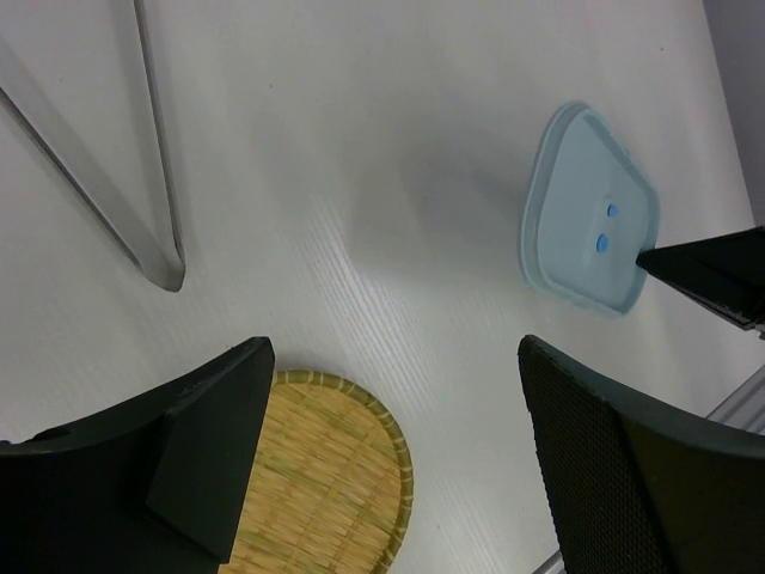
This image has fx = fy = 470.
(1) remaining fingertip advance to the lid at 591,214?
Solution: 12.7 cm
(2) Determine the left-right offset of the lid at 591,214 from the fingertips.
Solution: right: 11.6 cm
